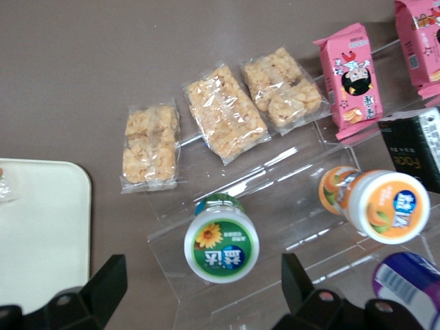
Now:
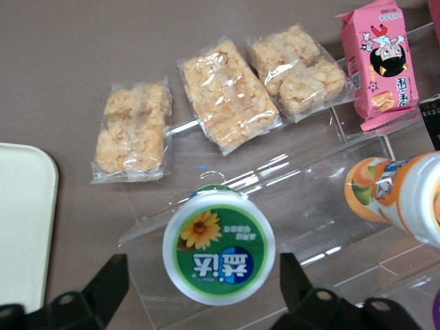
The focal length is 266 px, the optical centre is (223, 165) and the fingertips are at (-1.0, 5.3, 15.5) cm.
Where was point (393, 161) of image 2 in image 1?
[354, 172]
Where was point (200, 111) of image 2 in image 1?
[203, 128]
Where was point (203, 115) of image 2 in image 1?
[205, 132]
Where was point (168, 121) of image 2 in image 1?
[178, 137]
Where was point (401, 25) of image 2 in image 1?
[368, 51]
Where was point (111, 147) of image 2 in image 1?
[134, 163]
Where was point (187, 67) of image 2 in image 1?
[190, 89]
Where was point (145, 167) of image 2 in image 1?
[162, 178]
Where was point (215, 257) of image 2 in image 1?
[218, 252]
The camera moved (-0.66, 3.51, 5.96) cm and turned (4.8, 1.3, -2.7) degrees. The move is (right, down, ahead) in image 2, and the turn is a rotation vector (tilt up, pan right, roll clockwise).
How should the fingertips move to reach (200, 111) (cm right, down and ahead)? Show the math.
Same point in image 1: (203, 128)
Lens distortion: small
Corrected for the turn = (203, 128) rotated by (-4.8, -1.3, 2.7) degrees = (198, 149)
Parallax in y = 149 - 111 = 38 px
Pixels from centre = 149 - 165 = -16 px
Depth = (focal length × move down - pixels from centre × move ahead) / parallax = (266 × 3.51 - (-16) × 5.96) / 38 = (933.66 - (-95.36)) / 38 = 1029.02 / 38 = 27.1 cm
Right of the camera = (x - centre x) × depth / focal length = (200 - 223) × 27.1 / 266 = -2.3 cm
Down from the camera = (y - centre y) × depth / focal length = (111 - 165) × 27.1 / 266 = -5.5 cm
From the fingertips = (right, down, depth) - fingertips = (-2.3, -5.5, 27.1) - (-1.0, 5.3, 15.5) = (-1.3, -10.8, 11.6) cm
Would closing now pinch that exact spot? no
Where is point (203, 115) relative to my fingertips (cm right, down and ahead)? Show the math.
Same point in image 1: (205, 132)
Lens distortion: small
Corrected for the turn = (205, 132) rotated by (-4.8, -1.3, 2.7) degrees = (200, 153)
Parallax in y = 153 - 115 = 38 px
Pixels from centre = 153 - 165 = -12 px
Depth = (focal length × move down - pixels from centre × move ahead) / parallax = (266 × 3.51 - (-12) × 5.96) / 38 = (933.66 - (-71.52)) / 38 = 1005.18 / 38 = 26.5 cm
Right of the camera = (x - centre x) × depth / focal length = (203 - 223) × 26.5 / 266 = -2.0 cm
Down from the camera = (y - centre y) × depth / focal length = (115 - 165) × 26.5 / 266 = -5.0 cm
From the fingertips = (right, down, depth) - fingertips = (-2.0, -5.0, 26.5) - (-1.0, 5.3, 15.5) = (-1.0, -10.3, 11.0) cm
Would closing now pinch that exact spot? no
